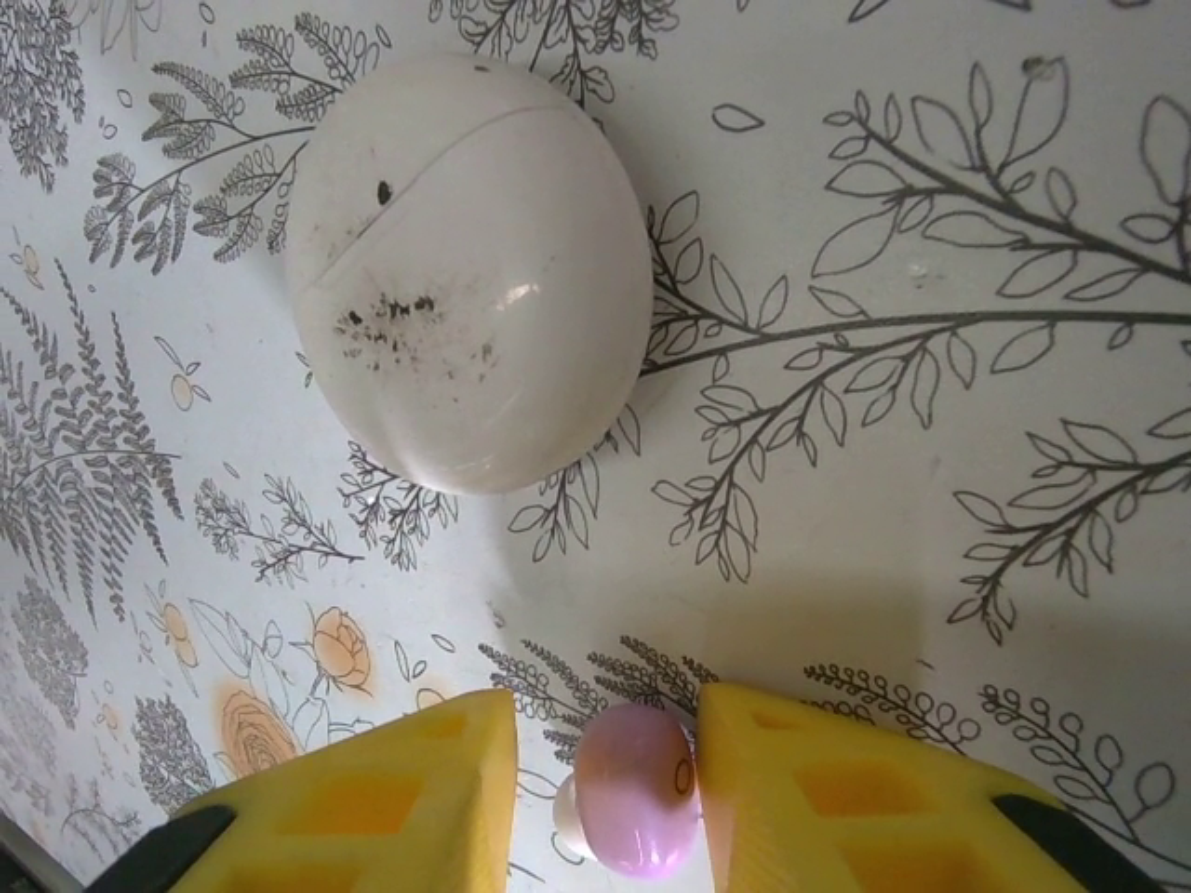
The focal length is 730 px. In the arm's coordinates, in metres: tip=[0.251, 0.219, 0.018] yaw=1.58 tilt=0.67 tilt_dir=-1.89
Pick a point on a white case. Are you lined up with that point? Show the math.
White case: pixel (466, 270)
Going straight down, the gripper lands at: (610, 722)
Offset right in the picture: about -0.005 m
Offset up in the picture: about 0.057 m
Picture right, in the arm's axes = (cos(yaw), sin(yaw)) = (cos(1.58), sin(1.58)) = (-0.009, 1.000)
Picture up, in the arm's axes = (-sin(yaw), cos(yaw)) = (-1.000, -0.009)
Move = offset right * picture right + offset up * picture up = -0.005 * (-0.009, 1.000) + 0.057 * (-1.000, -0.009) = (-0.057, -0.006) m
New position = tip + move = (0.251, 0.219) + (-0.057, -0.006) = (0.194, 0.213) m
Distance to move = sqrt((-0.057)^2 + (-0.006)^2) = 0.057 m
Lined up (within 0.02 m)? 0.057 >= 0.02, so no
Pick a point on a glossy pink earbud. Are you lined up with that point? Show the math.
Glossy pink earbud: pixel (637, 819)
Going straight down, the gripper lands at: (610, 722)
Offset right in the picture: about 0.007 m
Offset up in the picture: about -0.008 m
Picture right, in the arm's axes = (cos(yaw), sin(yaw)) = (cos(1.58), sin(1.58)) = (-0.009, 1.000)
Picture up, in the arm's axes = (-sin(yaw), cos(yaw)) = (-1.000, -0.009)
Move = offset right * picture right + offset up * picture up = 0.007 * (-0.009, 1.000) + (-0.008) * (-1.000, -0.009) = (0.008, 0.007) m
New position = tip + move = (0.251, 0.219) + (0.008, 0.007) = (0.259, 0.226) m
Distance to move = sqrt(0.008^2 + 0.007^2) = 0.011 m
Lined up (within 0.02 m)? 0.011 < 0.02, so yes
